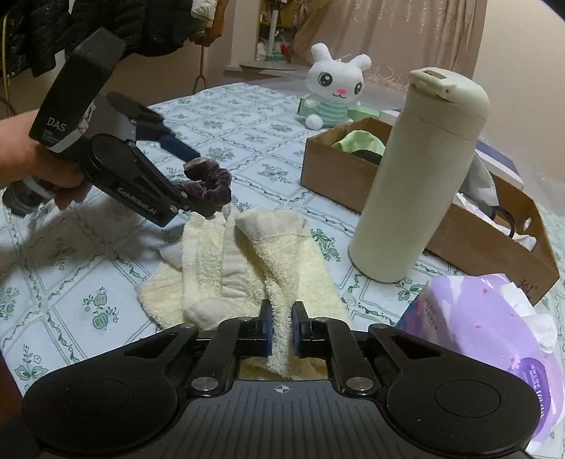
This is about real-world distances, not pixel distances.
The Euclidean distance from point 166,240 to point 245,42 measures 184.5 centimeters.
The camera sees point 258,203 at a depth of 28.8 centimeters.
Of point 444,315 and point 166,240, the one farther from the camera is point 166,240.
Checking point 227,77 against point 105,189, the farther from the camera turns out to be point 227,77.
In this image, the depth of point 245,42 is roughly 142.7 centimeters.
